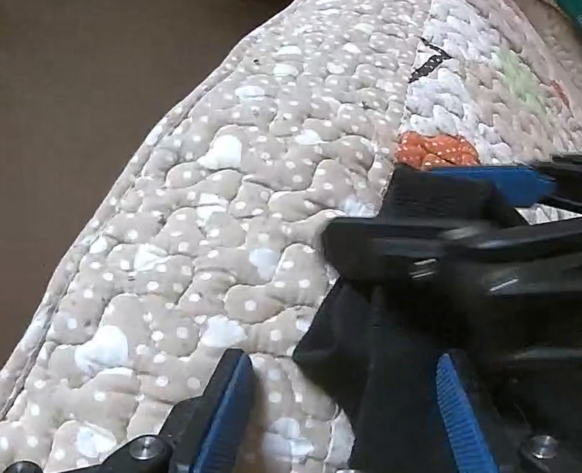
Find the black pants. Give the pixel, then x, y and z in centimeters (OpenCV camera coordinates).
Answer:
(386, 410), at (2.6, 4.9, 11.9)

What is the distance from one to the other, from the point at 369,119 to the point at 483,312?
13.2cm

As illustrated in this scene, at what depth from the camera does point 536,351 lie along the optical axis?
0.282 feet

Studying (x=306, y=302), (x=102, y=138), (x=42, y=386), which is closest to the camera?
(x=42, y=386)

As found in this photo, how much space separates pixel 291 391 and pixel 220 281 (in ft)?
0.14

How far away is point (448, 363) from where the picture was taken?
0.358 feet

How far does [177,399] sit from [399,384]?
63 millimetres

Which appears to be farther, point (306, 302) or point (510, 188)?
point (510, 188)

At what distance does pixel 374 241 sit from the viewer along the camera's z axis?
12.7cm

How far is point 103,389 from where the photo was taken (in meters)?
0.12

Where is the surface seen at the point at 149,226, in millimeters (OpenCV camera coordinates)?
(-50, -3, 153)

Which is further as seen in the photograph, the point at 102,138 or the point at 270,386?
the point at 102,138

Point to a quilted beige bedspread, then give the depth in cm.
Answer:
(240, 202), 16.1 cm

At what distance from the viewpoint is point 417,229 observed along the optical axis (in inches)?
4.78

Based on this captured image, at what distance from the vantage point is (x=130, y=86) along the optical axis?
0.49 meters

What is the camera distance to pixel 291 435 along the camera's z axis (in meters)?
0.12

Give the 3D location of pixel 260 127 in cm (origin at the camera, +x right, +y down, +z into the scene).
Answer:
(-1.3, -4.4, 18.2)

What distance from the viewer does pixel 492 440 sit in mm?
75

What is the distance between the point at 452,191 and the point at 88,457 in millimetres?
144
